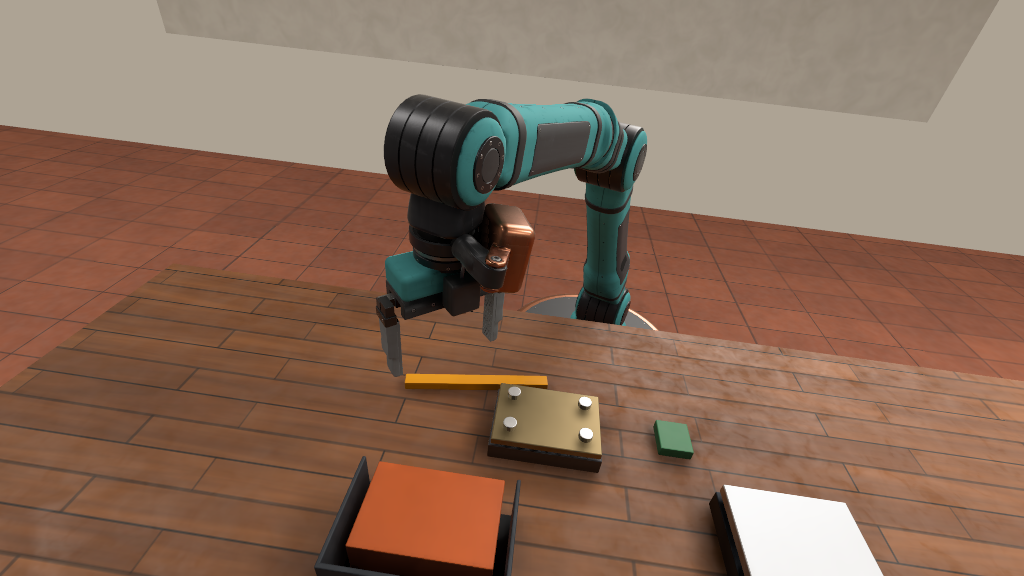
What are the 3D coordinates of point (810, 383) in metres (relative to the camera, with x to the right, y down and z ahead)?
(0.562, 0.180, 0.864)

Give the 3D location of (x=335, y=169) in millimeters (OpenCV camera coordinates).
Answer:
(-1419, -953, 3688)

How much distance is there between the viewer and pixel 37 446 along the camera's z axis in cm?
62.3

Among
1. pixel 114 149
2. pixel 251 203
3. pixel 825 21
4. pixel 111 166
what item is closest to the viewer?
pixel 251 203

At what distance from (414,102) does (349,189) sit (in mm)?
3281

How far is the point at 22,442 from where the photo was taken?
62.6cm

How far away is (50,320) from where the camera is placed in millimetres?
2011

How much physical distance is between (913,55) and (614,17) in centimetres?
460.1

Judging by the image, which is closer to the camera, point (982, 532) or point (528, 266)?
point (982, 532)

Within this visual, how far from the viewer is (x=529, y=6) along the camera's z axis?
7224mm

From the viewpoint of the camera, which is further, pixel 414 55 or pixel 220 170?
pixel 414 55

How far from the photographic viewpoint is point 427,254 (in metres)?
0.42

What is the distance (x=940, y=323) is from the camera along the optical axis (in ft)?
8.62

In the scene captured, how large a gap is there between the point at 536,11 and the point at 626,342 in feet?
25.46

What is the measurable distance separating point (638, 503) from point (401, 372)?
0.39 m

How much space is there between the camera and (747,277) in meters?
2.86

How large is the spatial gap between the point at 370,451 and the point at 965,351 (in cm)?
314.6

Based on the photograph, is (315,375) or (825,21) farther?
(825,21)

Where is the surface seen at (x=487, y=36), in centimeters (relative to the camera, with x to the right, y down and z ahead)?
(-40.2, -412.4, 752.3)

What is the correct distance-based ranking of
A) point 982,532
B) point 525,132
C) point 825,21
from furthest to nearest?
1. point 825,21
2. point 982,532
3. point 525,132

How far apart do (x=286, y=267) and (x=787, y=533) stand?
8.294ft

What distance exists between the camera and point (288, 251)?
8.648ft

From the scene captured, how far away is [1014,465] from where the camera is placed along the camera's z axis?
746 mm
